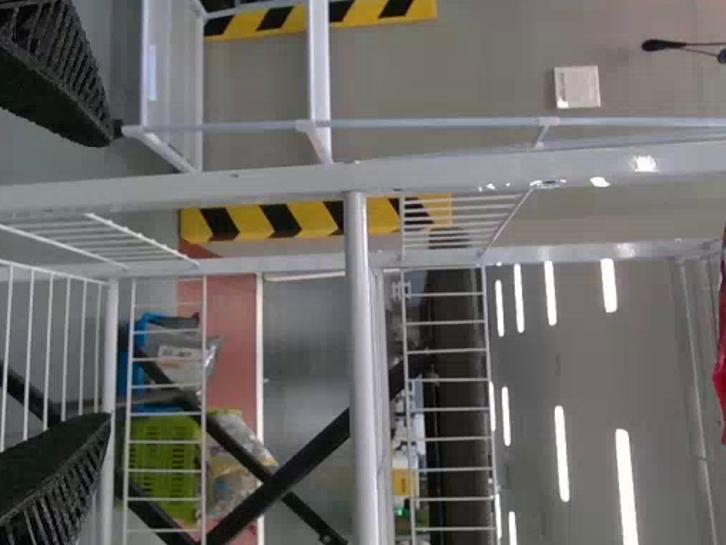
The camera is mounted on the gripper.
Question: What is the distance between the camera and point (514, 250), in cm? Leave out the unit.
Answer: 52

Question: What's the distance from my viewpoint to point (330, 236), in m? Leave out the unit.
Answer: 1.64

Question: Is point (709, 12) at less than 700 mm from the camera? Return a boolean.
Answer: false

